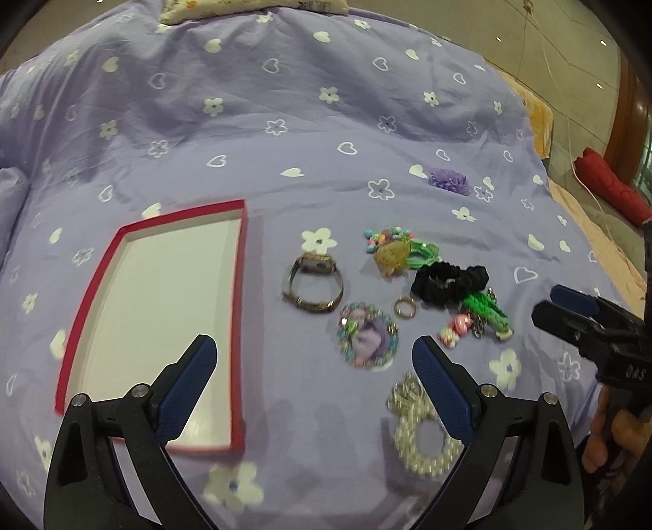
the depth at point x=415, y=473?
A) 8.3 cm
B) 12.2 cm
B)
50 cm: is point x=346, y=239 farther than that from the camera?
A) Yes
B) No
B)
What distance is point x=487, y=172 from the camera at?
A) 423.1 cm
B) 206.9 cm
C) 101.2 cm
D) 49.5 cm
D)
